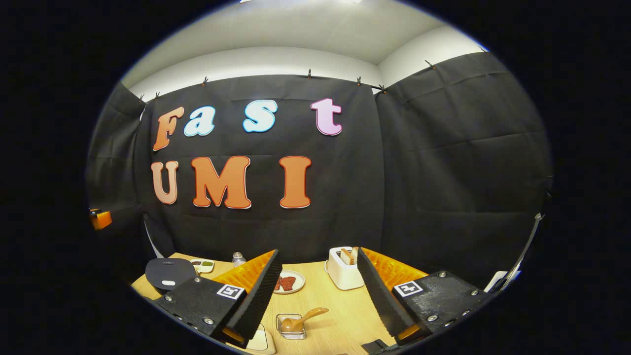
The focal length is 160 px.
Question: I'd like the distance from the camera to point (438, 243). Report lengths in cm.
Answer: approx. 53.5 cm

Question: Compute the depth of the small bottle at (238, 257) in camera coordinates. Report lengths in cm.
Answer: approx. 51.8 cm

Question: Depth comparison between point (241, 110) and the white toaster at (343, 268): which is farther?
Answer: point (241, 110)

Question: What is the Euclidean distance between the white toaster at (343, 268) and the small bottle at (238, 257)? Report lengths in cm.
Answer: approx. 42.1 cm

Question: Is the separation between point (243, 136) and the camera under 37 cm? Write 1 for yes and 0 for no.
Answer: 0

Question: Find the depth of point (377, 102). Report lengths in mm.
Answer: approx. 1015 mm

